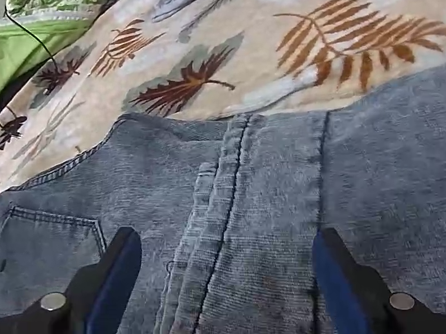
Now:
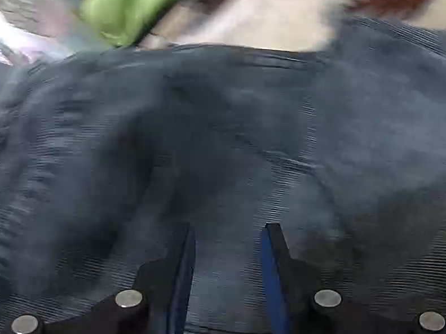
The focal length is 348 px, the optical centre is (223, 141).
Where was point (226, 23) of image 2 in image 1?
[60, 101]
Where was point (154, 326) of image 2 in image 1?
on the gripper
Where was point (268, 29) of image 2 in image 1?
[86, 112]
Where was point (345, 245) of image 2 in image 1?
hidden
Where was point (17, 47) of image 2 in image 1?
out of view
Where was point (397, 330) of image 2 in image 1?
on the gripper
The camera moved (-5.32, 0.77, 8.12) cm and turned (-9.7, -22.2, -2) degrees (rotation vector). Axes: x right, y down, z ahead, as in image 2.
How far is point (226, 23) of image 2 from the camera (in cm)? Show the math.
Match in image 1: (60, 101)
Lens distortion: too large to triangulate
Depth: about 48.7 cm
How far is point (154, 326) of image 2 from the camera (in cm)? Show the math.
Match in image 1: it moves with the camera, so can't triangulate
Depth: about 7.2 cm
